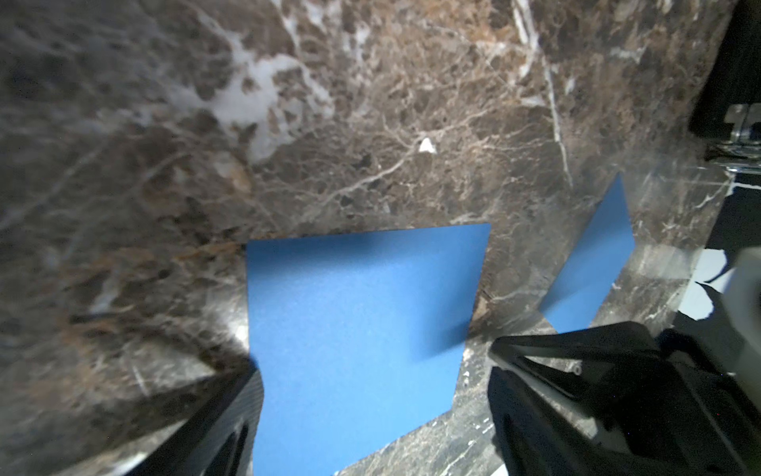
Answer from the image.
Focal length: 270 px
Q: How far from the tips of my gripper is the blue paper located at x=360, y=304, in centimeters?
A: About 2.8 centimeters.
